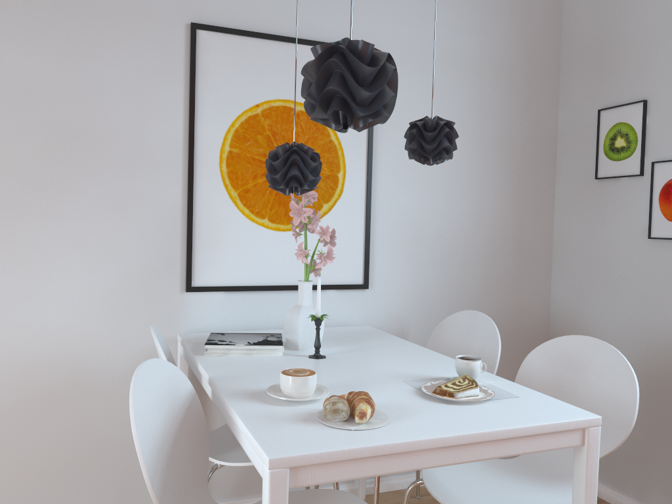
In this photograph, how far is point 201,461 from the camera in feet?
5.08

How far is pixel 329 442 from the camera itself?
118 cm

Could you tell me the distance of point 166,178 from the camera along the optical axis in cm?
227

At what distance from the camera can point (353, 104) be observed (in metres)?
1.68

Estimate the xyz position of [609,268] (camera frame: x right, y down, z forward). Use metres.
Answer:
(1.32, 0.10, 2.64)

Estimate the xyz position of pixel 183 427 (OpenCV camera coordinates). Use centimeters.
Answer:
(-35, 47, 151)

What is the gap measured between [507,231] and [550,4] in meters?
1.16

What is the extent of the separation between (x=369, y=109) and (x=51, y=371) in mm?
1492

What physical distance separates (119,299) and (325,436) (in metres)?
1.28

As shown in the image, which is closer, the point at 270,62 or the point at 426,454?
the point at 426,454

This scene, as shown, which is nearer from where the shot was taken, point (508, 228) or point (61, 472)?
point (61, 472)

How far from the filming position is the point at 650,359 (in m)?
2.45

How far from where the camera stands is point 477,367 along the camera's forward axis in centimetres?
164

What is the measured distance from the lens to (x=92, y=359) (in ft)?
7.21

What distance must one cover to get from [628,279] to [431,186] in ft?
3.11

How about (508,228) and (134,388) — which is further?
(508,228)

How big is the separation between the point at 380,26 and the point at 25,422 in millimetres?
2147

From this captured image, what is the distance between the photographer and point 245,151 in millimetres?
2363

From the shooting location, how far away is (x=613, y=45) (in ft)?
8.65

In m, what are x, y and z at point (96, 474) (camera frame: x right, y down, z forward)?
(-0.85, 0.87, 2.22)

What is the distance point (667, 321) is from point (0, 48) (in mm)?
2755

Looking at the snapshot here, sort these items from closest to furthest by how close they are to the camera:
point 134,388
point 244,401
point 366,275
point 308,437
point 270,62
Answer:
point 308,437, point 134,388, point 244,401, point 270,62, point 366,275

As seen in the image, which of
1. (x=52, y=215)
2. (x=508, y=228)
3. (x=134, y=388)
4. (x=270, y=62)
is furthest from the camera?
(x=508, y=228)
